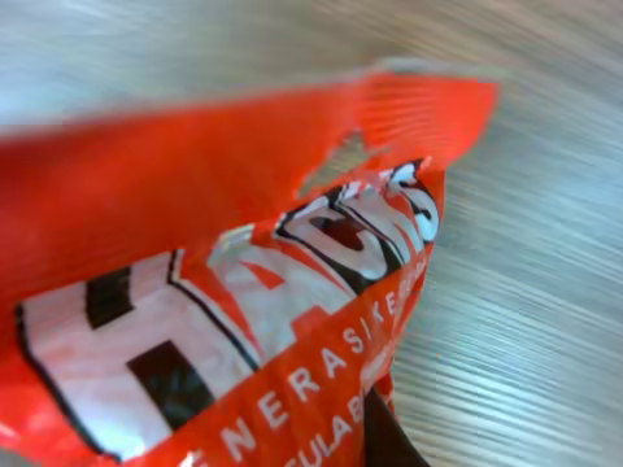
What distance separates the surface at (486, 151) from the surface at (227, 36)? ~3.4 inches
Is the surface at (486, 151) at less than 2 inches from the camera? (Y/N) N
Range to the surface at (288, 46)? ~4.7 inches
Tell me: the surface at (548, 439) or the surface at (142, 35), which is nearer the camera? the surface at (142, 35)
Is the surface at (445, 446) further away from the camera than the surface at (227, 36)? (Y/N) Y
